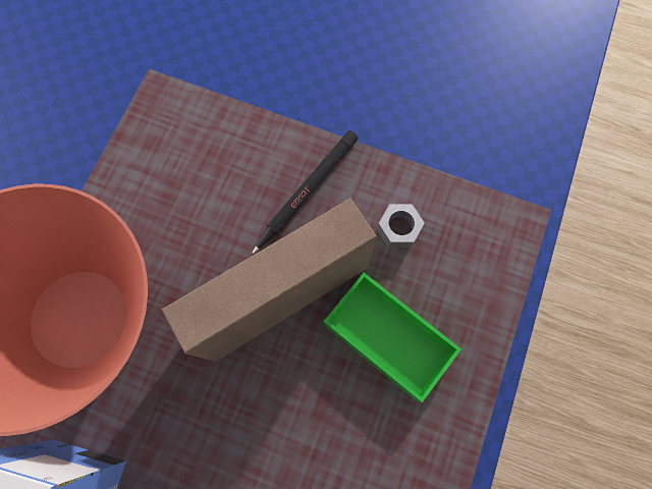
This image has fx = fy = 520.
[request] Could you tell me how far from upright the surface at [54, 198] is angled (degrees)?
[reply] around 24°
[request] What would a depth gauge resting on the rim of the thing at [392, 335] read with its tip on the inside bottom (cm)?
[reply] around 2 cm
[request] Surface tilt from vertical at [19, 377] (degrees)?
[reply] around 29°
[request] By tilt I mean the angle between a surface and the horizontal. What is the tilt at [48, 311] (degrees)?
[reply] around 0°
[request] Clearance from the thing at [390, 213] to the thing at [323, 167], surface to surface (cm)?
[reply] around 6 cm
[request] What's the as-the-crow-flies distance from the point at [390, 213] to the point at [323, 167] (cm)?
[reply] around 7 cm
